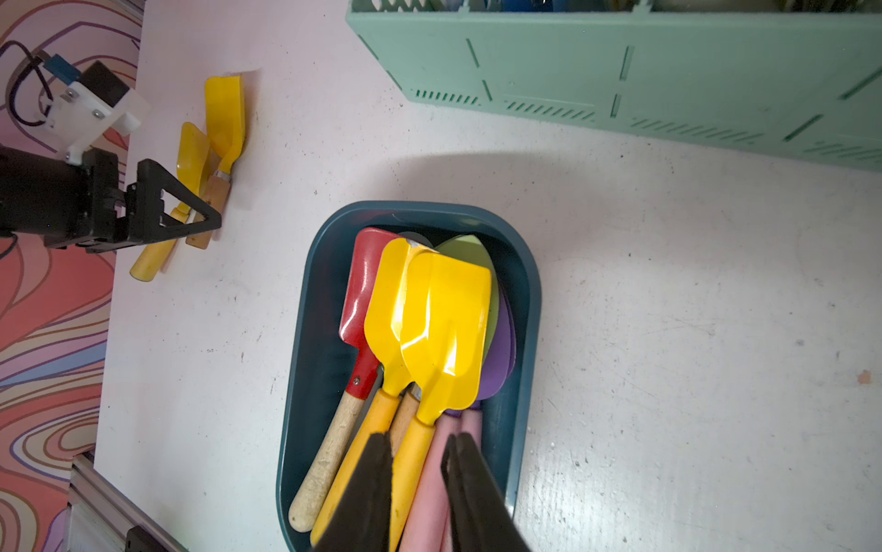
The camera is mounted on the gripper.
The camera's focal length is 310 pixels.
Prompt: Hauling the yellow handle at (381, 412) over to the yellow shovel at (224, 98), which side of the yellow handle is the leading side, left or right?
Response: Left

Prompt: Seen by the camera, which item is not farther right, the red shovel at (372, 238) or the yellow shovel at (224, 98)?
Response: The yellow shovel

